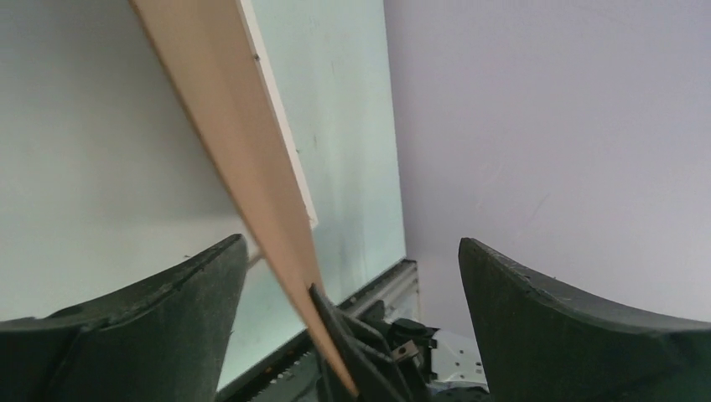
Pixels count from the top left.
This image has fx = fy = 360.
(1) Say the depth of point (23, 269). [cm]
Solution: 24.4 cm
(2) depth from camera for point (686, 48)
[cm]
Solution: 60.3 cm
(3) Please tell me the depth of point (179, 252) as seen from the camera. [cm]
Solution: 34.0 cm
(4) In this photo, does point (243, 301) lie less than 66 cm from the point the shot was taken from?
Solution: yes
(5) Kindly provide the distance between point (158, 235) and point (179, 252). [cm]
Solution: 2.7 cm
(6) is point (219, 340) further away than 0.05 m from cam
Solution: yes
